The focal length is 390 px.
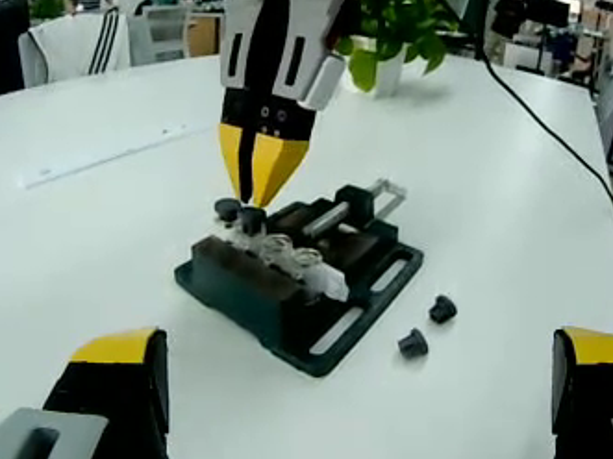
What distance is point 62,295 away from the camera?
0.262 m

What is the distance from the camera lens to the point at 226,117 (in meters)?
0.237

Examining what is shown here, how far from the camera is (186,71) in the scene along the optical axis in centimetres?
96.9

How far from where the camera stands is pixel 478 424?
192 mm

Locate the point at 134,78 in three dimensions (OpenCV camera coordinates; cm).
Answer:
(-45.0, -36.3, 88.2)

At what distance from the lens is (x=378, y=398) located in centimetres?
21.4

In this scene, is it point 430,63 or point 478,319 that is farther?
point 430,63

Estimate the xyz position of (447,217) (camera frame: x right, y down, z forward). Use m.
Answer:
(0.145, -0.010, 0.391)

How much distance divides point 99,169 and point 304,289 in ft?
1.178

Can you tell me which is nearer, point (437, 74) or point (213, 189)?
point (213, 189)

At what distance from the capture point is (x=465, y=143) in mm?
597

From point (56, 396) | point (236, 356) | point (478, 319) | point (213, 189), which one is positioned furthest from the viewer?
point (213, 189)

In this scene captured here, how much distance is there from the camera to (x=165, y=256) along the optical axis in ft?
1.040

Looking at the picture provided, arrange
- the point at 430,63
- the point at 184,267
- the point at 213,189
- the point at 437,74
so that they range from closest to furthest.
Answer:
the point at 184,267
the point at 213,189
the point at 430,63
the point at 437,74

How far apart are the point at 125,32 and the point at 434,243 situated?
41.79 inches

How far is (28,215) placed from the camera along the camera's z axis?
0.344 meters

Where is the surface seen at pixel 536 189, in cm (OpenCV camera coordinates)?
(30.5, -4.6, 46.0)

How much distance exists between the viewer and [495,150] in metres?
0.573

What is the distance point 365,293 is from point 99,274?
0.211 m

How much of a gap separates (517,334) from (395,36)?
64.6 centimetres

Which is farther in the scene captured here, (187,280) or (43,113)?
(43,113)

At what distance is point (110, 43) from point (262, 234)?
101.0cm

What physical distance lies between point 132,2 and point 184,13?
211.7 centimetres
